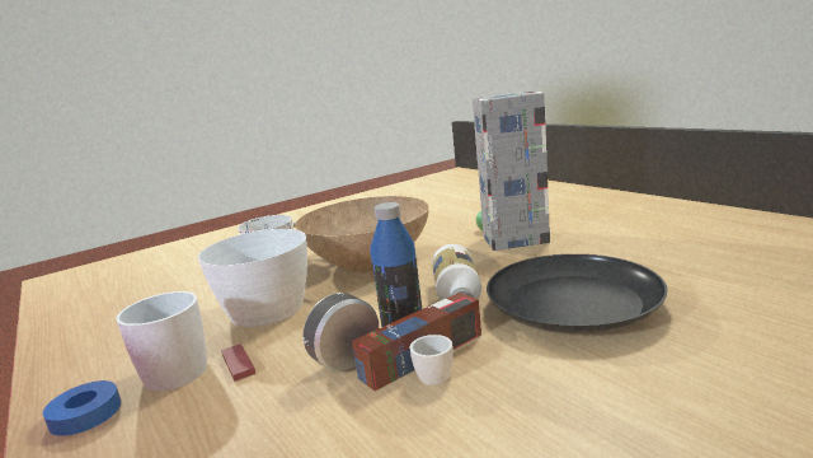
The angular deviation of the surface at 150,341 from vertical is 2°.
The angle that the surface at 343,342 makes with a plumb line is 0°.
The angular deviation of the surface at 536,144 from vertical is 0°.
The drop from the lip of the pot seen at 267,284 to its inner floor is 99 millimetres.
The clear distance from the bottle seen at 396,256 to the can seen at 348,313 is 24 millimetres.
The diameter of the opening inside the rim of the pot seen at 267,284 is 149 millimetres.
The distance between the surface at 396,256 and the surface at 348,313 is 89 millimetres.
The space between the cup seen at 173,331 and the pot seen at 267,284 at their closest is 55 millimetres.
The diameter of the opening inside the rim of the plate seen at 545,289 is 214 millimetres.
